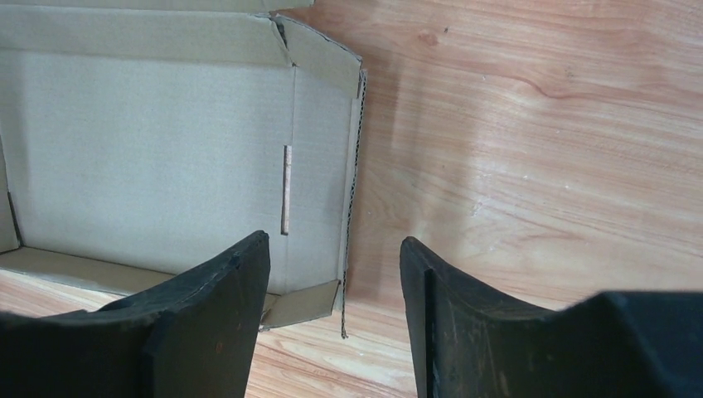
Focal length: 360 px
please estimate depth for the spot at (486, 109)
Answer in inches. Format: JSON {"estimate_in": 6.5}
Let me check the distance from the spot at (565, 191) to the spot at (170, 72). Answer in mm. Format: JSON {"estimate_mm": 210}
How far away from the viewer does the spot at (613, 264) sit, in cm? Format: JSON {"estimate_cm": 16.9}
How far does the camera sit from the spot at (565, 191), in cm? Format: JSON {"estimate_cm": 16.6}
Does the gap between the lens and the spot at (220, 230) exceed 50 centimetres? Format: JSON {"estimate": false}
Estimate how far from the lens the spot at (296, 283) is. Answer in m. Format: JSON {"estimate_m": 0.207}
